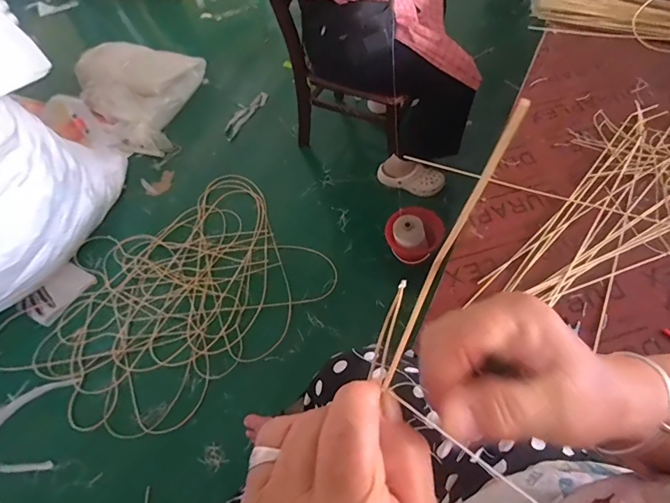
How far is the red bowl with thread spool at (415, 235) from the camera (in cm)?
145.2
